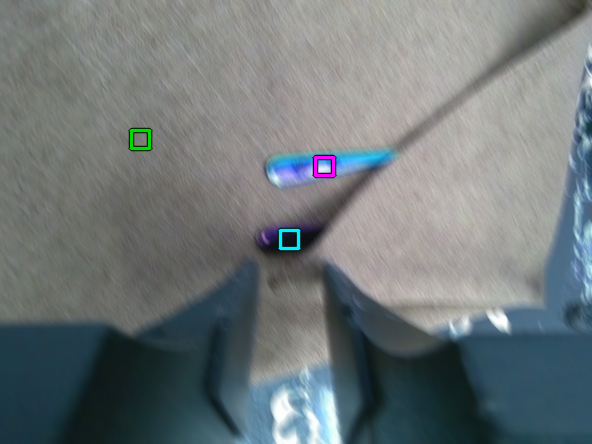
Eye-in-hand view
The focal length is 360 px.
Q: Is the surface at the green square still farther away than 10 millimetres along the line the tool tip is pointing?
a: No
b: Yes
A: b
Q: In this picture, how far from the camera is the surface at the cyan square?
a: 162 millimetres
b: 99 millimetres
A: a
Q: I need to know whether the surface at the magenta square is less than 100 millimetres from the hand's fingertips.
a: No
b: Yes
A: b
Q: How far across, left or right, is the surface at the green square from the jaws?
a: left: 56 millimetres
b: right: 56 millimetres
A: a
